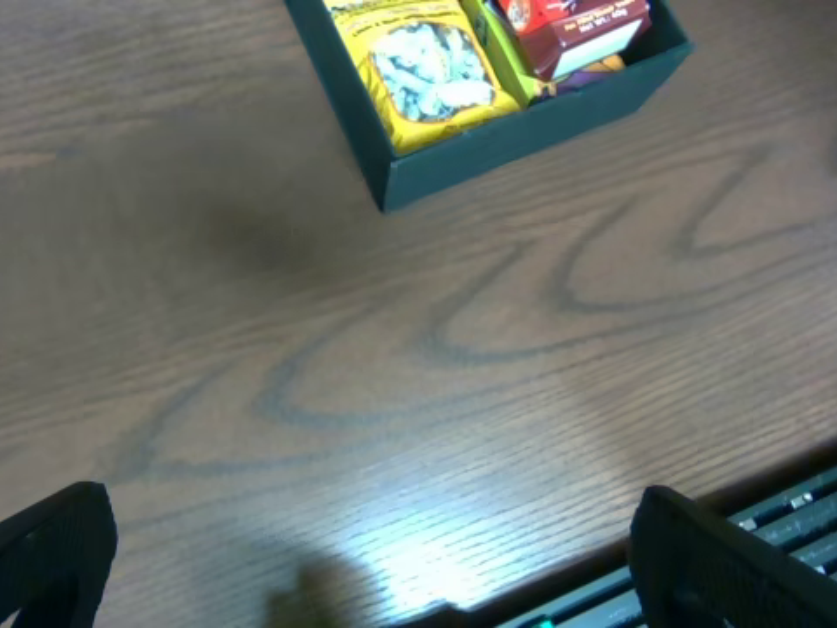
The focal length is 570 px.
**Estimate the straight-line distance from the gripper tips to the yellow packet seen at (438, 95). Give it in millimetres.**
328mm.

